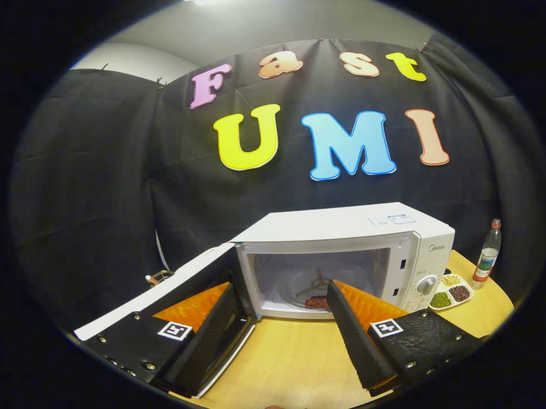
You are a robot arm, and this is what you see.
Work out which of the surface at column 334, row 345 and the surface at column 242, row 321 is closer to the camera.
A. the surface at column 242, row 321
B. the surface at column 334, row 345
B. the surface at column 334, row 345
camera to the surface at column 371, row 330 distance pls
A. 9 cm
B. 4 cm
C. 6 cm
C. 6 cm
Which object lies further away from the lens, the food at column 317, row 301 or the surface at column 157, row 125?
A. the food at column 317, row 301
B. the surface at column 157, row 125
B. the surface at column 157, row 125
